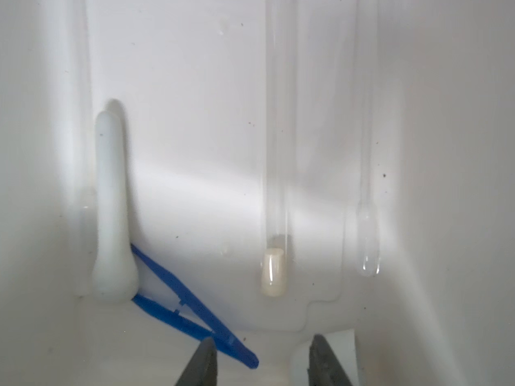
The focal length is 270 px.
How far do I need to slide sideways to line up with the thin dropper? Tell me briefly.
Looks like 66mm to the right.
What side-to-side motion aligns the claw with the whitish plug? Tell me briefly.
12mm to the right.
Please report the distance between the fingertips and the white pestle. Tell me briefly.
121mm, roughly.
side-to-side offset of the blue tweezers from fingertips
Tell me briefly.
From here, 18mm to the left.
Would a 30mm advance of the TCP along its approach vector fall short of the blue tweezers? True or false?
True.
